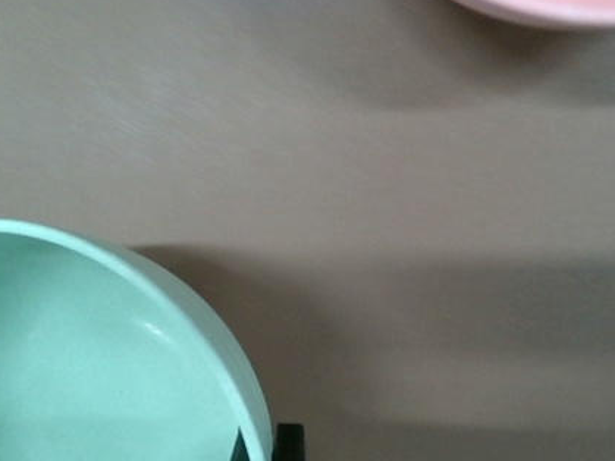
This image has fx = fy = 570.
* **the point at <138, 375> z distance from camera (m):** 0.185
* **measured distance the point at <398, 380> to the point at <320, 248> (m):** 0.051
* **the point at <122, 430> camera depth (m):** 0.186
